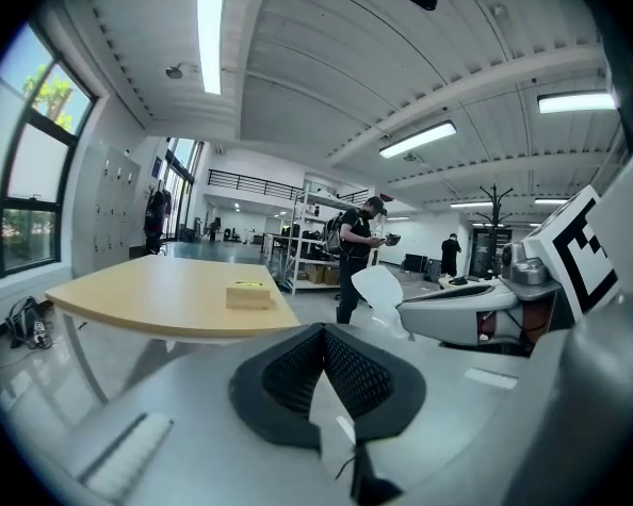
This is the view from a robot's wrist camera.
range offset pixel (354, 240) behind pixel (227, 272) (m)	0.5
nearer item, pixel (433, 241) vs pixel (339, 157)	pixel (339, 157)
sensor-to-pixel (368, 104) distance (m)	1.5
